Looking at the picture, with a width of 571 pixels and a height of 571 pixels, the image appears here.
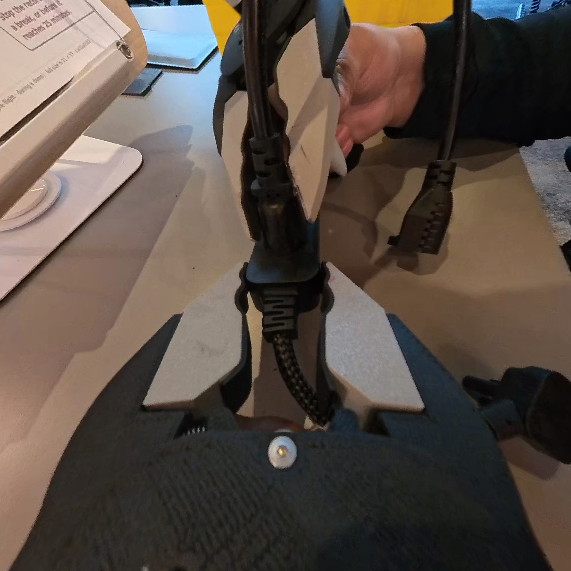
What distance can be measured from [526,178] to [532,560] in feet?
0.987

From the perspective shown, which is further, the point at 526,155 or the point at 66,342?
the point at 526,155

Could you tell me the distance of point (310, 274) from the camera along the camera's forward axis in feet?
0.381

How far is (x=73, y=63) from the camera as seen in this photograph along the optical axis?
6.98 inches

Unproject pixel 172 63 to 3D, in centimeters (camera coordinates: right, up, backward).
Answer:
(-17.9, 35.1, -37.9)

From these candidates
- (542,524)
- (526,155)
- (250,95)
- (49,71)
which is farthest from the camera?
(526,155)

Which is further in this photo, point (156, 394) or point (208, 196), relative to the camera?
point (208, 196)

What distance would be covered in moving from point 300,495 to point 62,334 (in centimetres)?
22.2

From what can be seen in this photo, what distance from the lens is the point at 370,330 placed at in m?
0.085

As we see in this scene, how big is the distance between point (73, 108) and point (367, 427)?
0.251 m

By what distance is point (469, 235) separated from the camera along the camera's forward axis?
20.1cm

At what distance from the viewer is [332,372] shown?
0.071 metres

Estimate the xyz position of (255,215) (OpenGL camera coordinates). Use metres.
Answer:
(-0.016, 0.039, -0.132)

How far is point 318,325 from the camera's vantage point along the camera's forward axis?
17.4 cm

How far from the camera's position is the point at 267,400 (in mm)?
153

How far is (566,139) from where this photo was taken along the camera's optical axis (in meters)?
1.406

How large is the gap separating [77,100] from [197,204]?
0.103 m
